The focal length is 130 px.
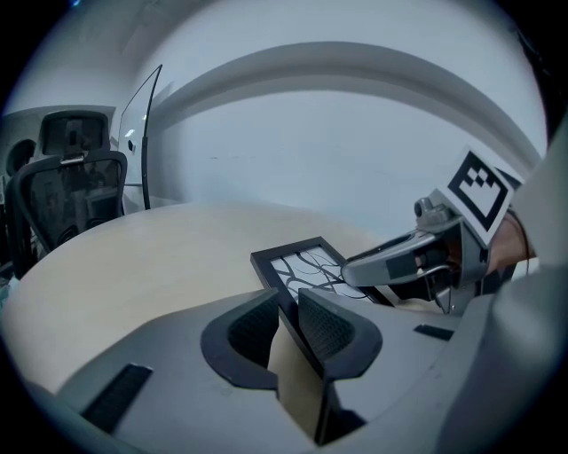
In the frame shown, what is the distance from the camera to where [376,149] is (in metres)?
0.454

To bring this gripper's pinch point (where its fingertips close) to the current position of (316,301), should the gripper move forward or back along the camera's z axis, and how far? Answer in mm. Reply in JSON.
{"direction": "back", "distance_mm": 28}

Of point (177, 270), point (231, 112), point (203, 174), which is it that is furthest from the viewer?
point (203, 174)

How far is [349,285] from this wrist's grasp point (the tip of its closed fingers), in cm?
7.5

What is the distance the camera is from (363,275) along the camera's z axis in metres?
0.123

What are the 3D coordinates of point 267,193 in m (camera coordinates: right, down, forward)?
(-0.090, -0.165, 0.679)

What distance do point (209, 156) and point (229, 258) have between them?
811mm

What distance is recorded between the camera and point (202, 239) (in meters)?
0.262

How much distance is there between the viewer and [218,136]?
0.671m

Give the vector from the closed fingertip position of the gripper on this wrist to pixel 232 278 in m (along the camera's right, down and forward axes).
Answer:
(-0.081, 0.021, 0.062)

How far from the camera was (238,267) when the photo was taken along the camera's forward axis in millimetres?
197

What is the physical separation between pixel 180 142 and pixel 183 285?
1186 millimetres

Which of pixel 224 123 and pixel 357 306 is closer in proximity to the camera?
pixel 357 306

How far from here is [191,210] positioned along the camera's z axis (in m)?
0.455

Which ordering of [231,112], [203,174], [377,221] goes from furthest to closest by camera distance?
[203,174], [231,112], [377,221]

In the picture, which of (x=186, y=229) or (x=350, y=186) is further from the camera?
(x=350, y=186)

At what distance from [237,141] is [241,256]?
694mm

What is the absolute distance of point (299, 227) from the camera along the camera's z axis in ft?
1.253

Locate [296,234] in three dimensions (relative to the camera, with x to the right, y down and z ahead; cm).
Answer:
(3.0, 2.3, 33.6)

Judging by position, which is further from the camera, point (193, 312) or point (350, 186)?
point (350, 186)

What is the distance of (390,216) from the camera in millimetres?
511

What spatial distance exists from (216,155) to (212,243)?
2.312 ft

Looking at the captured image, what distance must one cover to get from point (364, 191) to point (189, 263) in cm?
63.7

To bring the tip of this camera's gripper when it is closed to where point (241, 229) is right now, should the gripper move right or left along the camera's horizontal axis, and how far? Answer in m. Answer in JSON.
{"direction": "left", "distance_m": 0.119}

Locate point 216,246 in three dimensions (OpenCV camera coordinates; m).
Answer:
(-0.136, 0.041, 0.246)

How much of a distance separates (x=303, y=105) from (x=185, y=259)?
0.727m

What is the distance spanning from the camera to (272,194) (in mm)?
670
